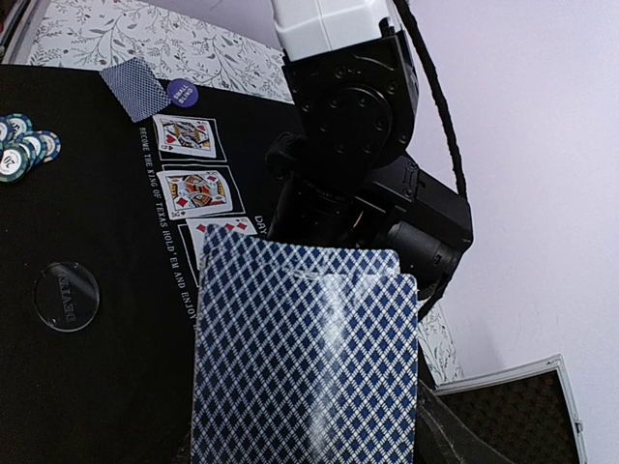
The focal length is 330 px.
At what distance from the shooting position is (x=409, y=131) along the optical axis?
151 millimetres

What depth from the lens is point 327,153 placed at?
166 mm

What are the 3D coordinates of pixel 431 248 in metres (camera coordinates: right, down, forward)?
(0.074, 0.012, 0.195)

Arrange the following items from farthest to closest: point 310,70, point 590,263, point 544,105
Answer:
1. point 544,105
2. point 590,263
3. point 310,70

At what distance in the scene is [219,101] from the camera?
0.44 metres

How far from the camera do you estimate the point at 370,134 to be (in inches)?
5.98

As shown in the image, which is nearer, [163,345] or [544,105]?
[163,345]

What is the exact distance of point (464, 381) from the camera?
392 mm

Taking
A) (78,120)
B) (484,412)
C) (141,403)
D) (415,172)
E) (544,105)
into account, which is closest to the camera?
(415,172)

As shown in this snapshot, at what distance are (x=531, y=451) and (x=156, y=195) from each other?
57.7 cm

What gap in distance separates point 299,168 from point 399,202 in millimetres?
62

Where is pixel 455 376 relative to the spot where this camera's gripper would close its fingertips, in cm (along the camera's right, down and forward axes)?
(28.3, 23.8, 47.4)

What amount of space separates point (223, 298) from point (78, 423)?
0.24 m

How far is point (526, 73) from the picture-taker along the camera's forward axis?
0.50m

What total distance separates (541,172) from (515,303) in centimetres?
25.0

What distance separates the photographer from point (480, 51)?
56.3cm

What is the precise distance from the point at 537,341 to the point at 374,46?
2.019ft

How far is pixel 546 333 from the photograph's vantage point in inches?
19.12

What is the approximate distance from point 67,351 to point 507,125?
0.73m

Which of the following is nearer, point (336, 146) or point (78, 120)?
point (336, 146)

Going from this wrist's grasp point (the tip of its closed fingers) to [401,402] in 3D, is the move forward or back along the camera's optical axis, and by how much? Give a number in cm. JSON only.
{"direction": "back", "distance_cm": 2.4}

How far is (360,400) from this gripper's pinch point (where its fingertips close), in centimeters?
3.0

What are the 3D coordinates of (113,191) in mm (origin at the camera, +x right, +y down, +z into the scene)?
(-200, -39, 291)

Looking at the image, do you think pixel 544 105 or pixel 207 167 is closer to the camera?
pixel 207 167

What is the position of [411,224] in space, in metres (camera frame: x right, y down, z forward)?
(0.061, -0.003, 0.194)

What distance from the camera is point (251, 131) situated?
0.47 metres

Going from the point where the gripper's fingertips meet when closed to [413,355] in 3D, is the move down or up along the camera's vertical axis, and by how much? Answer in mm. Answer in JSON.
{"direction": "up", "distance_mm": 22}
